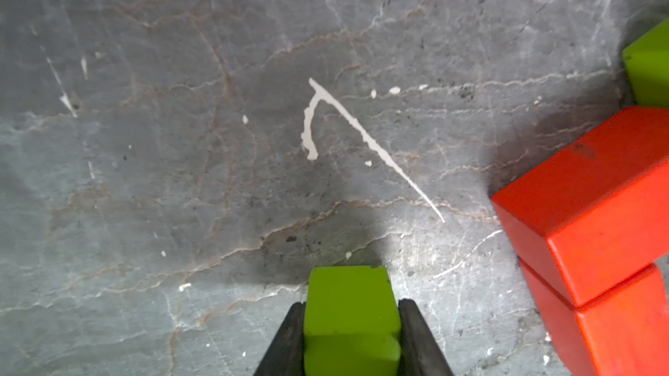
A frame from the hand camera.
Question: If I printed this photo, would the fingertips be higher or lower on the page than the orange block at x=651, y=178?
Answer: lower

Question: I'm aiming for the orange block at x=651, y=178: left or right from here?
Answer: right

